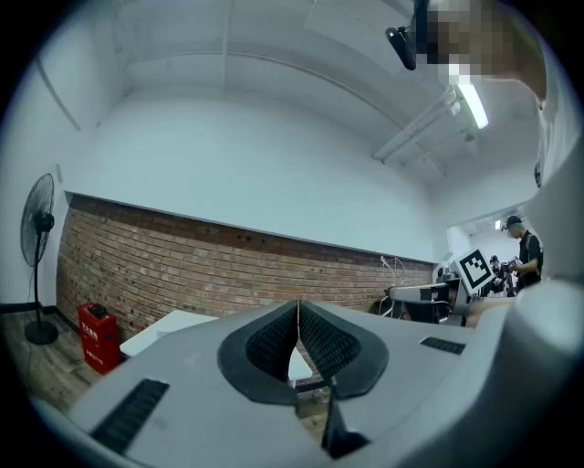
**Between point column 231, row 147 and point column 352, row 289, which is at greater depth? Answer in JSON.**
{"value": "point column 352, row 289"}

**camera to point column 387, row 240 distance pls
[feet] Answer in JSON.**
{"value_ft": 4.5}

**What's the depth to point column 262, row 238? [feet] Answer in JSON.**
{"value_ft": 3.5}

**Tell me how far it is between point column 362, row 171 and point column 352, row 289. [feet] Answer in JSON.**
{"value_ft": 4.4}

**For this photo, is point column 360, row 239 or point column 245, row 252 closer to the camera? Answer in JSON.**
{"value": "point column 245, row 252"}

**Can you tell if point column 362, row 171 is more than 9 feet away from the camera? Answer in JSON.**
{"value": false}

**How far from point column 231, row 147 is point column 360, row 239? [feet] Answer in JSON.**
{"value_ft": 4.7}

